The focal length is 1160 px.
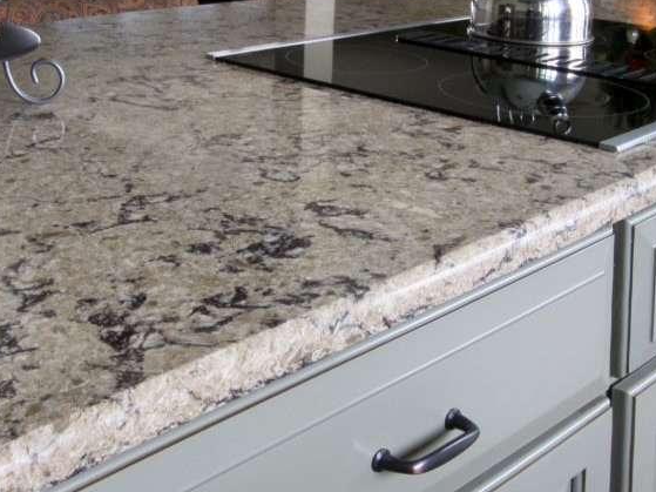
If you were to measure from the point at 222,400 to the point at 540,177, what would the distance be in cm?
42

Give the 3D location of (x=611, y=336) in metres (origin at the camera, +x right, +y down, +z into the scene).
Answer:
(0.25, 0.08, 1.03)

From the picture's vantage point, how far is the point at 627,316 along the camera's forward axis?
1030 mm

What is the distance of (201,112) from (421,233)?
40 centimetres

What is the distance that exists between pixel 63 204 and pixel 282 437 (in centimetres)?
28

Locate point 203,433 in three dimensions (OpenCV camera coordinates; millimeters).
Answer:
(-70, 106, 655)

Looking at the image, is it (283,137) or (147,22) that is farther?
(147,22)

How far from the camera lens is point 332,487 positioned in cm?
76

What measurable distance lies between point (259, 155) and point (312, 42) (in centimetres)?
56

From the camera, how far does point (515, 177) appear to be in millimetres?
966

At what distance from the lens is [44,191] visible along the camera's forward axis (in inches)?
35.5

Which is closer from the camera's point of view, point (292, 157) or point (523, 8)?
point (292, 157)

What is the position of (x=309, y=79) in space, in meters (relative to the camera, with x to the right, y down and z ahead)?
(-0.02, -0.19, 1.30)

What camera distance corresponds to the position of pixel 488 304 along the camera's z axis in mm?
858

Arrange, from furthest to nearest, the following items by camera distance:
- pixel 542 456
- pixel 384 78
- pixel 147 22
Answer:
1. pixel 147 22
2. pixel 384 78
3. pixel 542 456

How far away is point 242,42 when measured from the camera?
1.51 m

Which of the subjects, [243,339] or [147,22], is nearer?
[243,339]

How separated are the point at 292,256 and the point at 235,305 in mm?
92

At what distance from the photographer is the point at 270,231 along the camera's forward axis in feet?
2.72

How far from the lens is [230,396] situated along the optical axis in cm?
65

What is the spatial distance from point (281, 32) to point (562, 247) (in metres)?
0.80

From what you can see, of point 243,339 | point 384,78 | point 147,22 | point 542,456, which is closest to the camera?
point 243,339

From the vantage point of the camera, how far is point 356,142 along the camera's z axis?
3.49 ft
